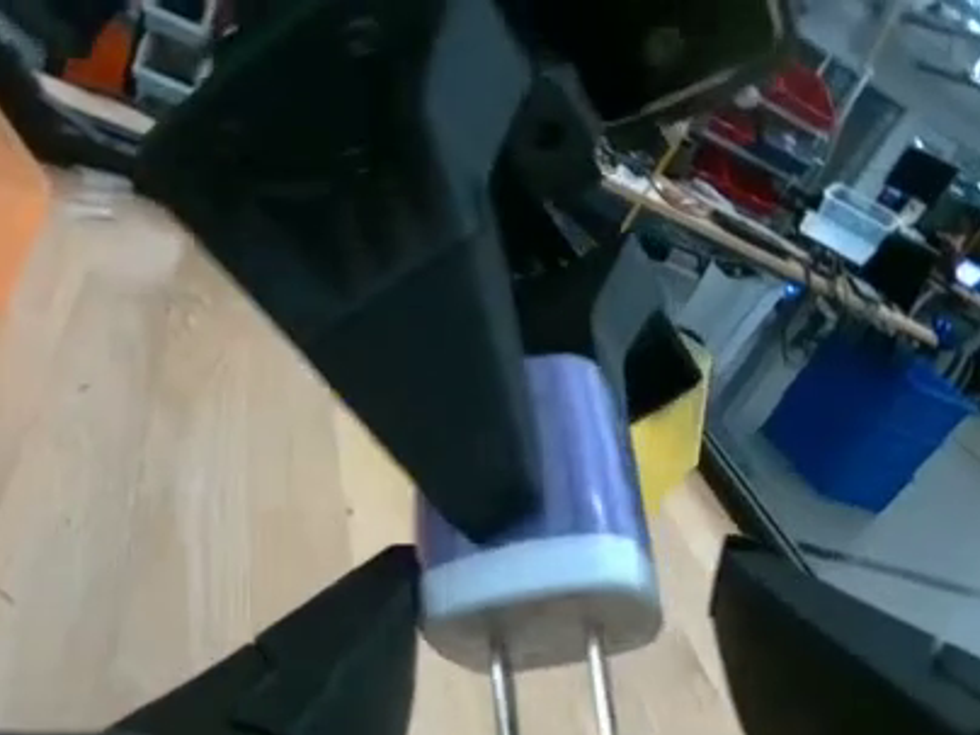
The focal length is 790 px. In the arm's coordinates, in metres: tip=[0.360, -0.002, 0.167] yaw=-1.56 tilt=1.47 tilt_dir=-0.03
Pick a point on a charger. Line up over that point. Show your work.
Charger: at (544, 520)
Going straight down, the gripper lands at: (564, 573)
Gap right in the image ≈ -0.009 m
Gap up in the image ≈ -0.008 m (as if seen from straight overhead; perspective puts the point's pixel above the landing spot)
Image right, in the arm's axes = (cos(yaw), sin(yaw)) = (cos(-1.56), sin(-1.56)) = (0.011, -1.000)
Image up, in the arm's axes = (-sin(yaw), cos(yaw)) = (1.000, 0.011)
Move = gap right * image right + gap up * image up = -0.009 * (0.011, -1.000) + (-0.008) * (1.000, 0.011) = (-0.008, 0.009) m
Goal = tip + move = (0.360, -0.002) + (-0.008, 0.009) = (0.352, 0.007) m
Distance to move = sqrt((-0.008)^2 + 0.009^2) = 0.012 m
Lined up before moving (within 0.02 m)? 0.012 < 0.02, so yes
